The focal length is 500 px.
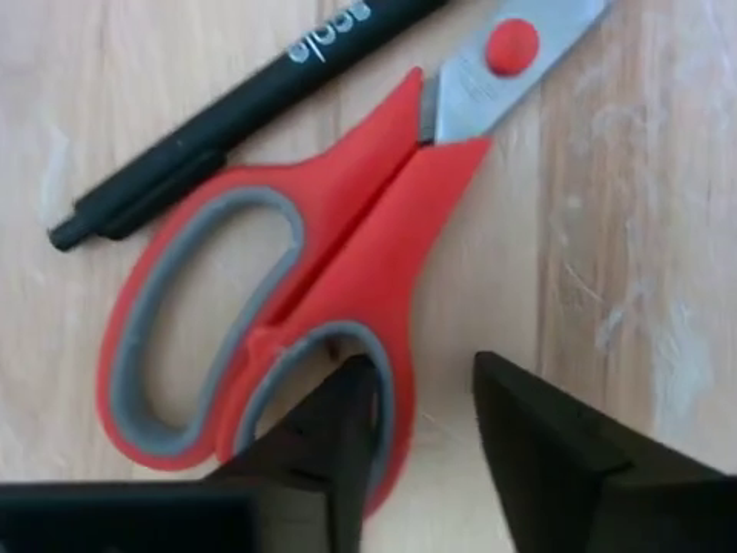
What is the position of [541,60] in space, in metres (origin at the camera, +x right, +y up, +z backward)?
(0.033, 0.041, -0.095)

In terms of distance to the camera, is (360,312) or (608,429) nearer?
(608,429)

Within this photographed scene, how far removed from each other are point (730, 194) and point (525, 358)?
0.173 ft

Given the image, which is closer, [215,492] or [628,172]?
[215,492]

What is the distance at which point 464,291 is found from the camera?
4.14 inches

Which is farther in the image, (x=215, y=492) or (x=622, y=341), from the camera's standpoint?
(x=622, y=341)

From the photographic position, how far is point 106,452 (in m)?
0.115

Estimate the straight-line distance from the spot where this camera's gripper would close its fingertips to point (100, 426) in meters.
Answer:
0.075

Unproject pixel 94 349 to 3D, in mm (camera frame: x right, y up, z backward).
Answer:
(-63, -17, -113)

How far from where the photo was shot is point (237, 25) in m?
0.104

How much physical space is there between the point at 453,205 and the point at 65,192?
0.280 feet

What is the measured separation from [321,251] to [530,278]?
44mm

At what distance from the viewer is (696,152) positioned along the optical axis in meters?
0.099

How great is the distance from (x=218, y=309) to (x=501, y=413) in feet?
0.200

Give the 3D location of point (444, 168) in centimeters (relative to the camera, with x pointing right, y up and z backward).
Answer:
(1.4, 2.1, -9.5)

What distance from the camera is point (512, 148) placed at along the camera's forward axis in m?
0.102

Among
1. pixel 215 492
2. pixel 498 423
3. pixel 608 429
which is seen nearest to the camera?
pixel 215 492

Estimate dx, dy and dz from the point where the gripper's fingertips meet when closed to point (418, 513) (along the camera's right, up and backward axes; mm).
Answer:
(0, -33, -1)

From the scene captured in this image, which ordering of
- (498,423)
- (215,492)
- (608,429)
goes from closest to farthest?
(215,492) → (608,429) → (498,423)

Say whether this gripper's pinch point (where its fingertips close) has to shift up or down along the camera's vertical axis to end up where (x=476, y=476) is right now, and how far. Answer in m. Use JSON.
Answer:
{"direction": "down", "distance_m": 0.024}

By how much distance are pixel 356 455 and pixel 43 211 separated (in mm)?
89

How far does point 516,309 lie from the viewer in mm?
105

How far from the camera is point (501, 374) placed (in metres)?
0.091

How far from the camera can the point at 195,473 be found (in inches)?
4.24

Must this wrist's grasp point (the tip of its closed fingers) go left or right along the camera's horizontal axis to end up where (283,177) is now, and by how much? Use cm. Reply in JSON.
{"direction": "left", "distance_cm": 2.7}

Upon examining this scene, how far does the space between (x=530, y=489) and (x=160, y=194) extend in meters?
0.089

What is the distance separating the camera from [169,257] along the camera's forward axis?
0.101m
